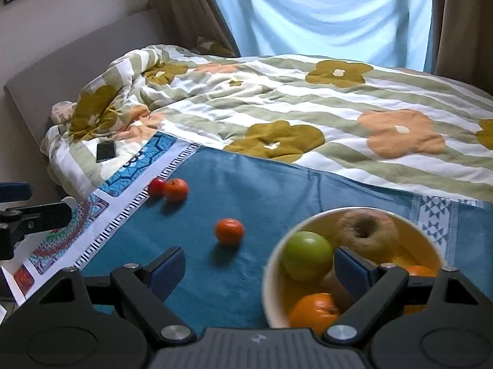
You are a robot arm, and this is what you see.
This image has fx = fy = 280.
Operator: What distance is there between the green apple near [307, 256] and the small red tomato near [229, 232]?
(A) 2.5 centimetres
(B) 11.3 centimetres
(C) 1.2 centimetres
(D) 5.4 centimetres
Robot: (B)
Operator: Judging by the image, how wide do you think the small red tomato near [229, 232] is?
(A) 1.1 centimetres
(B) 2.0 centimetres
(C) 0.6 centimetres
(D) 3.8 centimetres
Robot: (D)
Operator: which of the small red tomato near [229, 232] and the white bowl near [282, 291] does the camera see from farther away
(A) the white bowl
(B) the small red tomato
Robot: (B)
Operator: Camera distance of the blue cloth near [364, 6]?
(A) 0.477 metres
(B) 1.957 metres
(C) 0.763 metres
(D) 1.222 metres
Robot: (D)
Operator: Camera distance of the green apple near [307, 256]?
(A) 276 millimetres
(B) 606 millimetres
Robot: (A)
